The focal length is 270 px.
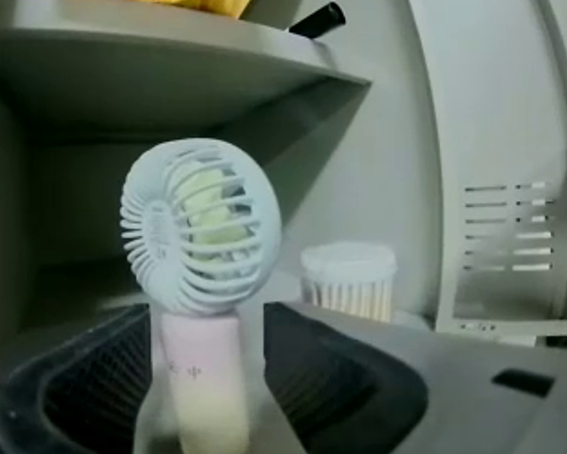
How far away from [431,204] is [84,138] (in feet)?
1.50

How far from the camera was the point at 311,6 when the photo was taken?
239mm

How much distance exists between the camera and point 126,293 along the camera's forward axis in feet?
0.91

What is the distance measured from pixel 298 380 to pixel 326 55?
19.3cm

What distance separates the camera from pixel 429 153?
0.657 ft

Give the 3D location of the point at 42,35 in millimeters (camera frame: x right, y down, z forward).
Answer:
(-97, -78, 67)

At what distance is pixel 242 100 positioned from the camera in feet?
0.92

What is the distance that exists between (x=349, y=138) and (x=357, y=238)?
9.3cm

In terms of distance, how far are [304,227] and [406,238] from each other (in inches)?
4.62

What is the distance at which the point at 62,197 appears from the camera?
33.7 centimetres

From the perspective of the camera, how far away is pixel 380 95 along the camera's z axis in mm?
217

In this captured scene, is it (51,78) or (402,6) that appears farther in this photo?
(402,6)

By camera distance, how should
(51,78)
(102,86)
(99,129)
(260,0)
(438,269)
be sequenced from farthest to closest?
(99,129) > (260,0) > (438,269) > (102,86) > (51,78)

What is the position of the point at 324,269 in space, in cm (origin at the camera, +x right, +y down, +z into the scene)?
(2.2, 2.3, 15.0)

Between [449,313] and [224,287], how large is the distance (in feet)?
0.60

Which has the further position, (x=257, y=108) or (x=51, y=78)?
(x=257, y=108)

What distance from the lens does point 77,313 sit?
0.23m

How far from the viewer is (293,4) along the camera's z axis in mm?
255

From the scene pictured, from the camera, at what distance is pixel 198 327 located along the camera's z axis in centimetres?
9.4

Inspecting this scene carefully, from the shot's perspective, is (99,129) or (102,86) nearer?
(102,86)

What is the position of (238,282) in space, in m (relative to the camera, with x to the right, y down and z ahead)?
(-0.014, 0.018, 0.088)

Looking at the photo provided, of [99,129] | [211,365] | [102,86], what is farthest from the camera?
[99,129]

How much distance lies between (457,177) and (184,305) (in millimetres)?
198
